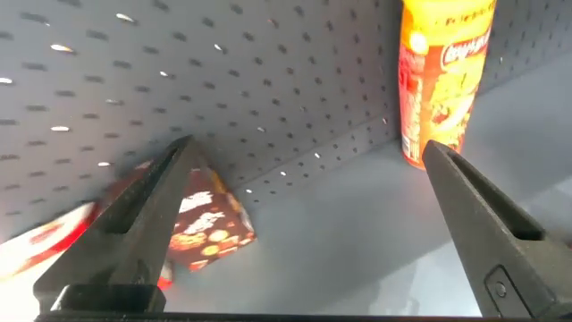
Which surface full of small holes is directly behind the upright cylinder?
The perforated back panel
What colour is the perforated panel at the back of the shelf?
Grey
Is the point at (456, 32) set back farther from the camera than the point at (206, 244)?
nope
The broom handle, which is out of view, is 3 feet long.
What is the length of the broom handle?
The broom handle is 3 feet long.
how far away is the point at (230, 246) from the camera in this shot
13.5 inches
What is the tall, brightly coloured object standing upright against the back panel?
It is a cylindrical container with a printed label.
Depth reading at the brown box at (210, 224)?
12.0 inches
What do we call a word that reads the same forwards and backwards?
A palindrome
